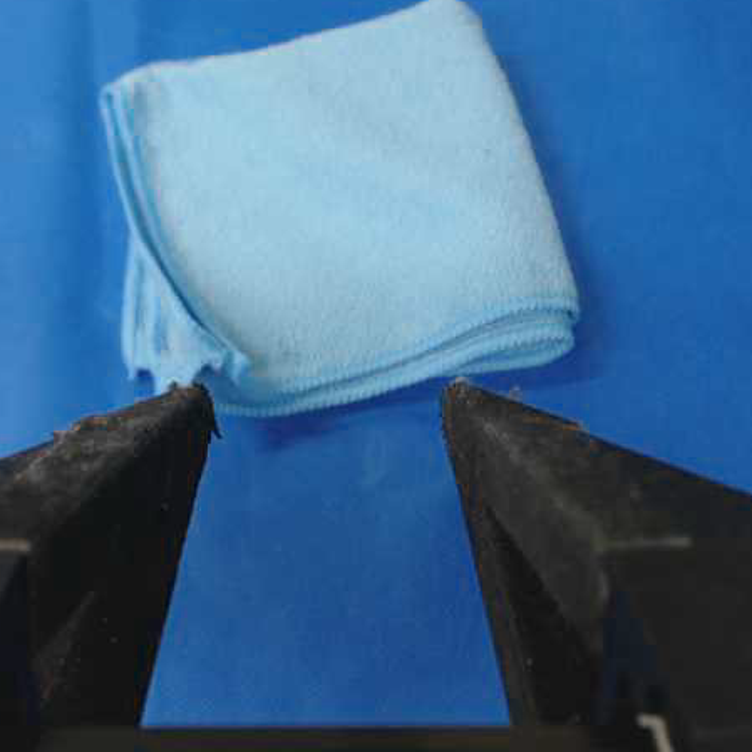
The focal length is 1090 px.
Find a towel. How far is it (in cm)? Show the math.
Pixel: (340, 200)
Edges: (125, 267), (538, 168)
Size in pixels = sqrt((538 - 125)**2 + (267 - 168)**2) = 425 px
Real size ~ 14.7 cm
Distance = focal length * real size / size in pixels = 1090 * 14.7 / 425 = 37.7 cm
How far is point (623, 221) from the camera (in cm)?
38.2
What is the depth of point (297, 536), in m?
0.330
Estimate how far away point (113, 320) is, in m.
0.378
